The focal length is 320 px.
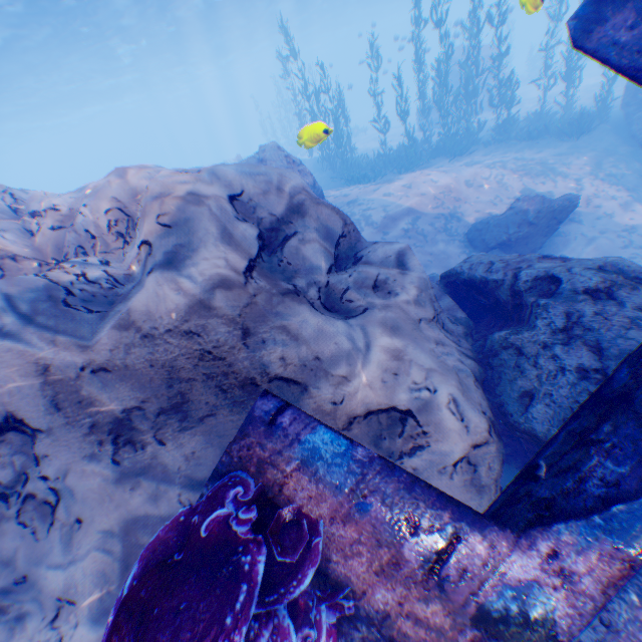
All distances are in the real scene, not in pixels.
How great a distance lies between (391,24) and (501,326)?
87.2 meters

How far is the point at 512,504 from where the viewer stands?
7.91ft

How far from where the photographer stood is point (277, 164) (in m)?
10.5

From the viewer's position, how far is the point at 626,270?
4.03m

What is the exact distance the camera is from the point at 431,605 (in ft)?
6.33

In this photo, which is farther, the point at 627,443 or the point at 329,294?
the point at 329,294

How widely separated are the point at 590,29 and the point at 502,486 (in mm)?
5711

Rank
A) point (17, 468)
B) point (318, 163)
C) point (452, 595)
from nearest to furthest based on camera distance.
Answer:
point (452, 595), point (17, 468), point (318, 163)

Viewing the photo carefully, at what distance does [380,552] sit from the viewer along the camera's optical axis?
207cm

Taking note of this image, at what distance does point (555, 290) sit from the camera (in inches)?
159

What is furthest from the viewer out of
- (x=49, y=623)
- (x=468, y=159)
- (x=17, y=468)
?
(x=468, y=159)

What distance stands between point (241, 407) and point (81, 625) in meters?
2.24

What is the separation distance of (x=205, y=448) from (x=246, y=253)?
2.34 m

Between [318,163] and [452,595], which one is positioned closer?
[452,595]

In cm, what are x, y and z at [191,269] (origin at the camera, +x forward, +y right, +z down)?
(345, -140, -56)

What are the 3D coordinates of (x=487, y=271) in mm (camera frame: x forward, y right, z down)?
(4996, 2584, -773)

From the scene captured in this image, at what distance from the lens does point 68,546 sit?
2.96 meters

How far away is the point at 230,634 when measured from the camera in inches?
62.9

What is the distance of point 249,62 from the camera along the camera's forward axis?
5369 cm

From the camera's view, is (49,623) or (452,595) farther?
(49,623)

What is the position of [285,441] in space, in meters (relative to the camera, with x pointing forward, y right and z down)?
(2.39, -0.27, 0.90)

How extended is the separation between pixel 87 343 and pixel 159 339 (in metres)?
0.69

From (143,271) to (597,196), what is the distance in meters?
14.1
